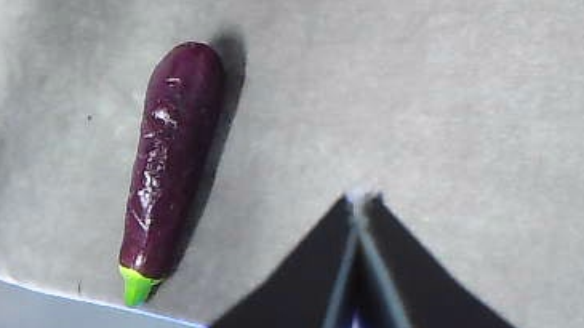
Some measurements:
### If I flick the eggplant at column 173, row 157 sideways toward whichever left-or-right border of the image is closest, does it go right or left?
Left

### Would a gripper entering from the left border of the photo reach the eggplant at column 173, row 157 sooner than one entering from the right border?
Yes

